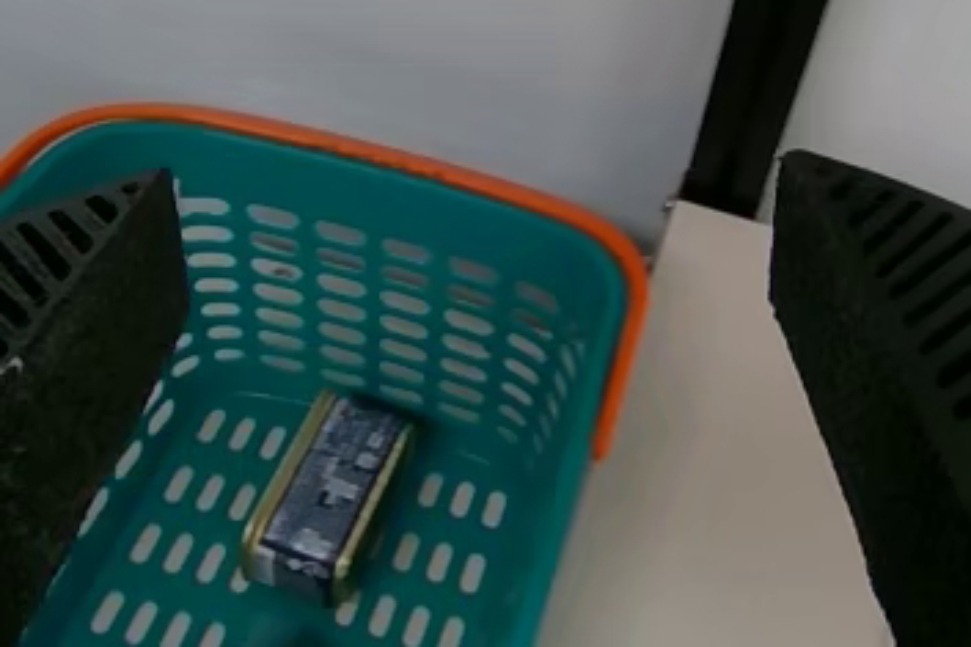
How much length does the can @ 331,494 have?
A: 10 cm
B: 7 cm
A
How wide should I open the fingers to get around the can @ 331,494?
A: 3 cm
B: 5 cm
B
